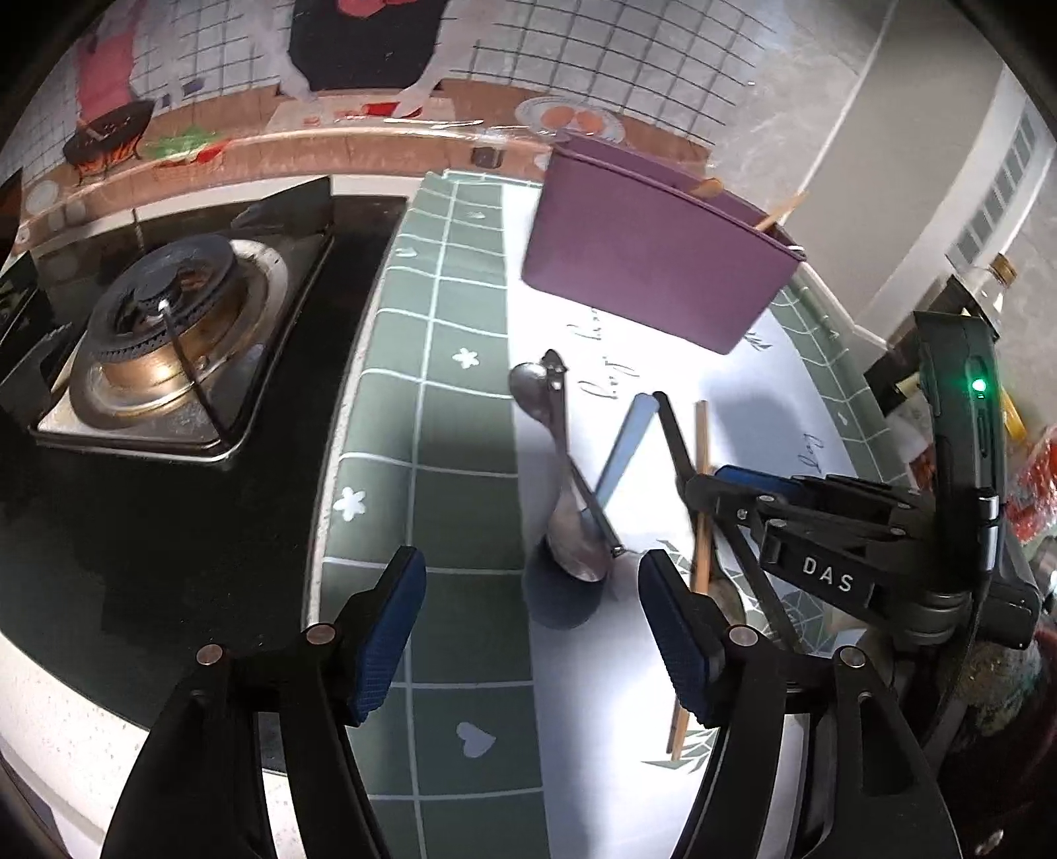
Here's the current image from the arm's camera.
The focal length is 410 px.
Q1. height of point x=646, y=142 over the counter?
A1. Around 9.3 centimetres.

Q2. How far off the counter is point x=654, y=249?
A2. Around 6.1 centimetres.

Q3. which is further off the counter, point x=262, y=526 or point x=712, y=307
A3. Point x=712, y=307.

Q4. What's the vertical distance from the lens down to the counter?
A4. Around 16.3 centimetres.

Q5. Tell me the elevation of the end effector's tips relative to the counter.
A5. Around 3.8 centimetres.

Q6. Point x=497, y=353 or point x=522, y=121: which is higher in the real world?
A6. Point x=522, y=121.

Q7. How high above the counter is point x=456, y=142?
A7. Around 4.1 centimetres.

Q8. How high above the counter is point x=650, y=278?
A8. Around 3.9 centimetres.

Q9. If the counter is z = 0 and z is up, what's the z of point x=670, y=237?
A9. Around 7.4 centimetres.

